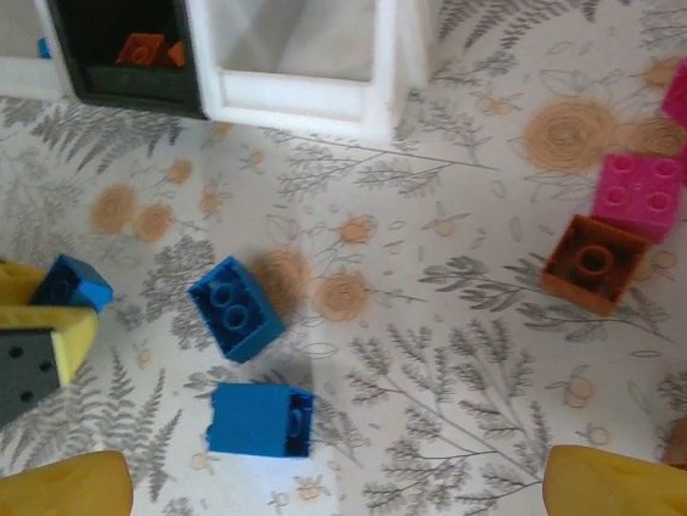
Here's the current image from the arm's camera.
1. Which half of a mirrored copy of this photo contains the pink lego at pixel column 640, row 188, left or right?
left
2. Rotating the picture 90 degrees counterclockwise, which would sit farther left, the pink lego at pixel column 640, row 188 or the brown lego at pixel column 589, row 270?
the pink lego
